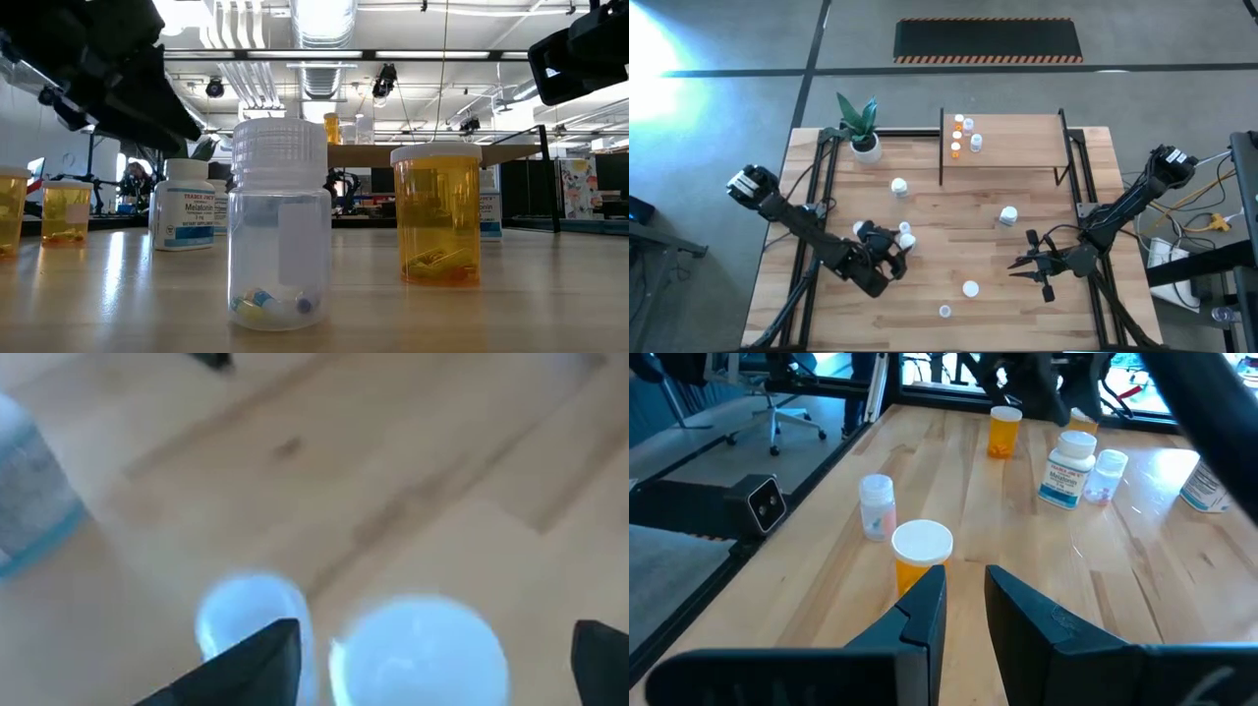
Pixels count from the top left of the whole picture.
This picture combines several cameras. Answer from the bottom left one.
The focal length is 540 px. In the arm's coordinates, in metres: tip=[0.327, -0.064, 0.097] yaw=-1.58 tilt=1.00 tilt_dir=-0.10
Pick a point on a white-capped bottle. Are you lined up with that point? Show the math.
White-capped bottle: at (416, 692)
Going straight down, the gripper lands at: (423, 675)
Gap right in the image ≈ -0.002 m
Gap up in the image ≈ -0.003 m
Image right, in the arm's axes = (cos(yaw), sin(yaw)) = (cos(-1.58), sin(-1.58)) = (-0.009, -1.000)
Image up, in the arm's axes = (-sin(yaw), cos(yaw)) = (1.000, -0.009)
Move = gap right * image right + gap up * image up = -0.002 * (-0.009, -1.000) + (-0.003) * (1.000, -0.009) = (-0.003, 0.002) m
Goal = tip + move = (0.327, -0.064) + (-0.003, 0.002) = (0.324, -0.062) m
Length of the move = sqrt((-0.003)^2 + 0.002^2) = 0.004 m
Lined up (within 0.02 m)? 0.004 < 0.02, so yes
